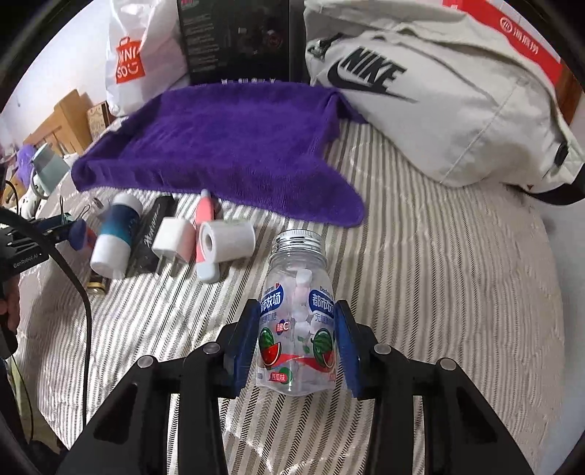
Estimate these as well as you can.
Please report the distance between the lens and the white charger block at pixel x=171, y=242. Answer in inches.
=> 5.7 in
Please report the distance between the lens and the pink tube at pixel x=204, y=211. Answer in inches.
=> 6.9 in
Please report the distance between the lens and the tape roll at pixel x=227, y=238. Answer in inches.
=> 5.6 in
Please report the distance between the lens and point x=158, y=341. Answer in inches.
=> 5.2 in
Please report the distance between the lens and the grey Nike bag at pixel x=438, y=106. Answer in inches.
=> 5.8 in
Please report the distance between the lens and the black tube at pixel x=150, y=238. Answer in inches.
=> 6.4 in
